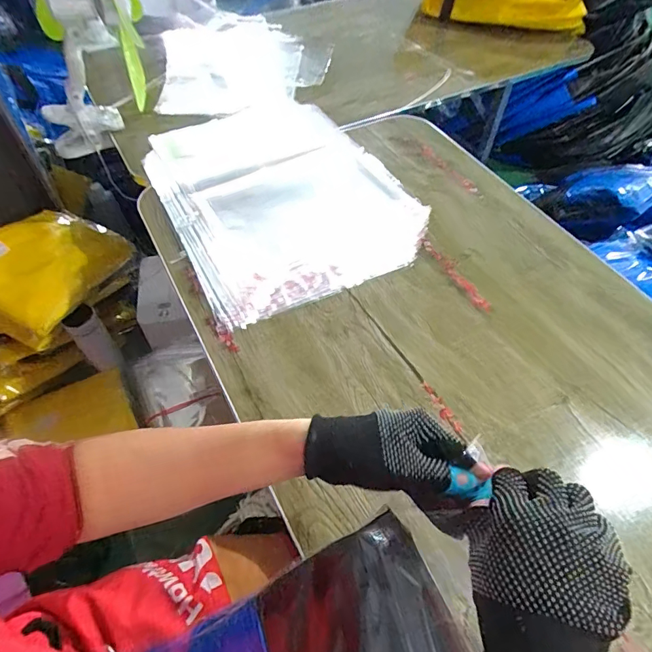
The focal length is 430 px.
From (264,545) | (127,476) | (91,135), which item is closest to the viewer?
(127,476)

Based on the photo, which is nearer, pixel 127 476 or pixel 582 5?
pixel 127 476

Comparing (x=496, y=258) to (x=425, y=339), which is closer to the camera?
(x=425, y=339)

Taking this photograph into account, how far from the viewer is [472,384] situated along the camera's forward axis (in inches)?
21.12

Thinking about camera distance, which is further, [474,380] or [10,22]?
[10,22]

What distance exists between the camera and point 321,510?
452mm

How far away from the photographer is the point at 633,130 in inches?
58.80

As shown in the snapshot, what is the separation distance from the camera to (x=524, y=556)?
243 millimetres

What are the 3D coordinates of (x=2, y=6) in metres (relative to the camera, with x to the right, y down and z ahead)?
(-0.990, -0.976, 1.328)

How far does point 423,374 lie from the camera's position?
0.545 m

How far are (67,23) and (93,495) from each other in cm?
70.1

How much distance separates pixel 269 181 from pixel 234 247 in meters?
0.130

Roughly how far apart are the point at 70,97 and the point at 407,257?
2.103 feet

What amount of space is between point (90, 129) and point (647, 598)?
1000 millimetres

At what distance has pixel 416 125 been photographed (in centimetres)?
88.0

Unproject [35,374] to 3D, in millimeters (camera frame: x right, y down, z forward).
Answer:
(-592, 99, 886)

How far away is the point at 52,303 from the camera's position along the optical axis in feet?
2.683

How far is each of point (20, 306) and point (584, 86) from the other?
1.664m

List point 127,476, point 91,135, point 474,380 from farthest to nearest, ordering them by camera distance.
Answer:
point 91,135 → point 474,380 → point 127,476

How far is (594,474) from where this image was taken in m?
0.471

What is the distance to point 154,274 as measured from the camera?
996 mm

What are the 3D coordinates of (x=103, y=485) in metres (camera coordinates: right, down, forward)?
(-0.171, 0.123, 0.335)

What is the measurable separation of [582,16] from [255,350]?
4.219 feet
